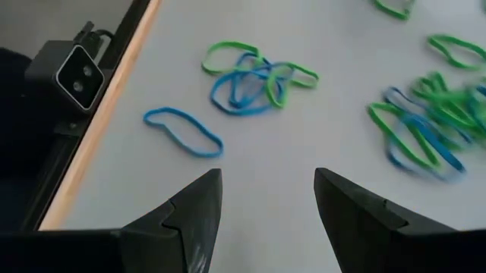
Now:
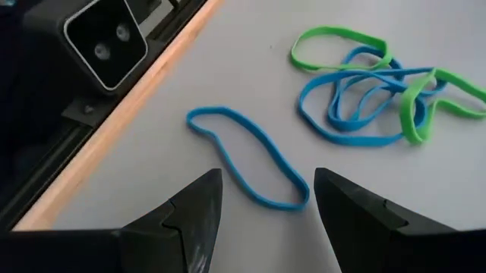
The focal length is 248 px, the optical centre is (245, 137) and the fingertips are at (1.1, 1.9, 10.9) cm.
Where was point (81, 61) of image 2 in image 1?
[68, 95]
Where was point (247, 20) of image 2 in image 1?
[169, 42]
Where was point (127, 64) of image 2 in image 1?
[94, 90]
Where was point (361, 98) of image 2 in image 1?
[249, 85]
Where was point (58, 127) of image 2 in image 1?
[53, 142]
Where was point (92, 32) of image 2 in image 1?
[70, 75]
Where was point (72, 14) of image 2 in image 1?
[59, 67]
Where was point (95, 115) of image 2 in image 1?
[78, 128]
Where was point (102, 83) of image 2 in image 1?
[82, 107]
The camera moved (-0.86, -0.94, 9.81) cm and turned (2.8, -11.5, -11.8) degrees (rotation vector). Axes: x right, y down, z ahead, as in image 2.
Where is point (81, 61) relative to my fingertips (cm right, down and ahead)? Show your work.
Same point in image 1: (68, 95)
Lens distortion: small
Corrected for the turn = (68, 95) rotated by (-2.8, 11.5, 11.8) degrees = (145, 85)
Shift in x = 145 - 81 = 64 px
Pixels from centre = 145 - 245 = -100 px
Depth = (focal length · move right - pixels from centre · move ahead) / shift = (248 · (-0.86) - (-100) · 9.81) / 64 = (-213.28 - (-981)) / 64 = 767.72 / 64 = 12.0 cm
Right of the camera = (x - centre x) · depth / focal length = (81 - 245) · 12.0 / 248 = -7.9 cm
Down from the camera = (y - centre y) · depth / focal length = (61 - 137) · 12.0 / 248 = -3.7 cm
From the fingertips = (right, down, depth) - fingertips = (-7.9, -3.7, 12.0) - (1.1, 1.9, 10.9) = (-9.0, -5.6, 1.1) cm
Would the fingertips close on that exact spot? no
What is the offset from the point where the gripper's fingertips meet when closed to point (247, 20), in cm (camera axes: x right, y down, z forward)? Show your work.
Same point in image 1: (169, 42)
Lens distortion: small
Corrected for the turn = (169, 42) rotated by (-2.8, 11.5, 11.8) degrees = (240, 51)
Shift in y = 51 - 20 = 31 px
Pixels from centre = 51 - 137 = -86 px
Depth = (focal length · move down - pixels from centre · move ahead) / shift = (248 · (-0.94) - (-86) · 9.81) / 31 = (-233.12 - (-843.66)) / 31 = 610.54 / 31 = 19.7 cm
Right of the camera = (x - centre x) · depth / focal length = (247 - 245) · 19.7 / 248 = 0.2 cm
Down from the camera = (y - centre y) · depth / focal length = (20 - 137) · 19.7 / 248 = -9.3 cm
From the fingertips = (right, down, depth) - fingertips = (0.2, -9.3, 19.7) - (1.1, 1.9, 10.9) = (-0.9, -11.2, 8.8) cm
Would the fingertips close on that exact spot? no
